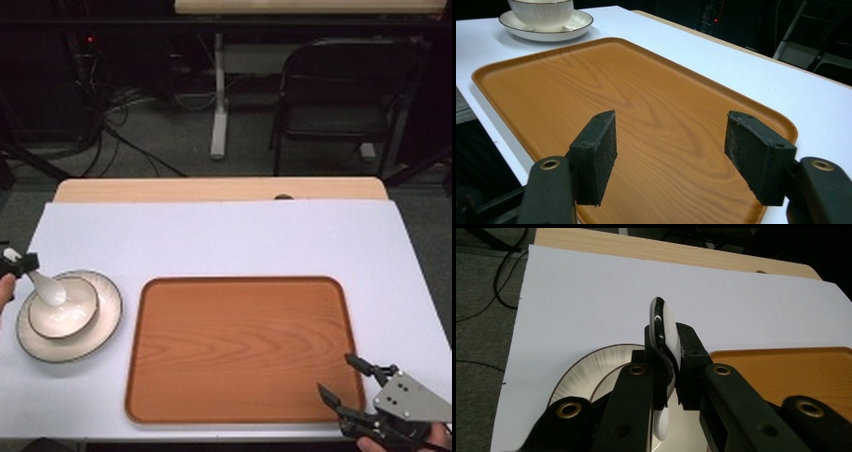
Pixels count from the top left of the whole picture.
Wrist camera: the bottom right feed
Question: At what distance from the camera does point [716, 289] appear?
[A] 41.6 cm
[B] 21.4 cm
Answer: A

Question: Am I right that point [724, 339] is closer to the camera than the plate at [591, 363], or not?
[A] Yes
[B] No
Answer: B

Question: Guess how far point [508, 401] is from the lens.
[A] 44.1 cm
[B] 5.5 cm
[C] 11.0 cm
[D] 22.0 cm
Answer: D

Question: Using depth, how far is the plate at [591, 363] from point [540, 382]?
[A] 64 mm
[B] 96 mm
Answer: A

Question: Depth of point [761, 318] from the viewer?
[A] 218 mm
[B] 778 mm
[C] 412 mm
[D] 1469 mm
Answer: C

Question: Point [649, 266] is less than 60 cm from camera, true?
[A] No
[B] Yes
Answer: B

